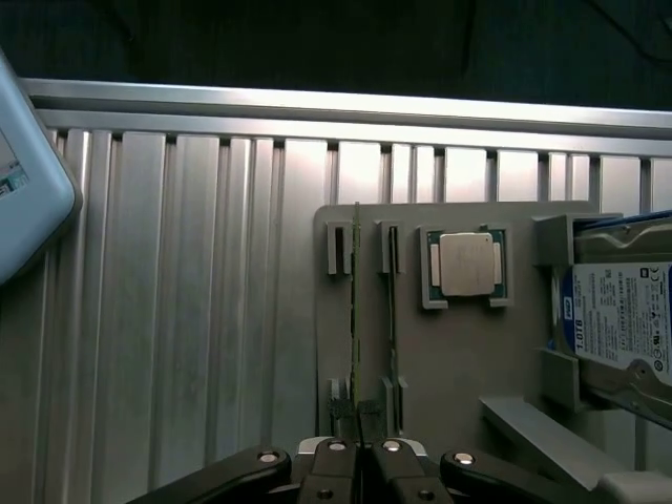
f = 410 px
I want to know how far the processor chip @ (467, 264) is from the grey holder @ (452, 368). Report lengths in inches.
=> 3.0 in
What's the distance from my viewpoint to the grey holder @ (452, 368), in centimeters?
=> 29.4 cm
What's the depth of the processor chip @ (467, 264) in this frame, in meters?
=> 0.282 m
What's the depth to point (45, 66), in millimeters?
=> 1118 mm
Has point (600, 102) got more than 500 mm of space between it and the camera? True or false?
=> true
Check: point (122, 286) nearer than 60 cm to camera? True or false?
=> true
